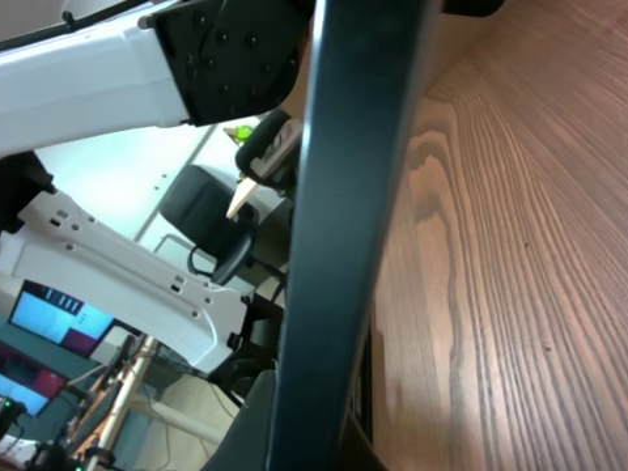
the point at (433, 229) vs the point at (195, 173) nearer camera: The point at (433, 229)
real distance the point at (195, 173) to the point at (484, 38): 2.258 m
lens-to-point at (610, 207) distance: 0.335 m
depth of the point at (244, 152): 1.747 m
distance between the point at (244, 152) and the point at (45, 415): 1.515 m
measured depth of the point at (45, 415): 1.893 m
Distance (the point at (610, 207), the point at (433, 229)): 0.194 m
